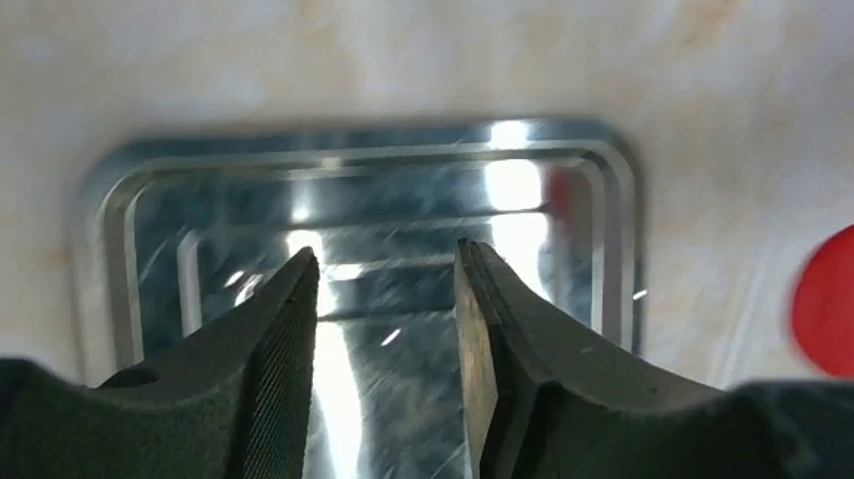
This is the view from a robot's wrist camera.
The lateral move that lines the hand up with the metal tray at [198, 206] is 8.6 centimeters to the left.
In the gripper's forward direction, the gap from the tips to the metal tray at [198, 206] measures 8.6 centimeters.
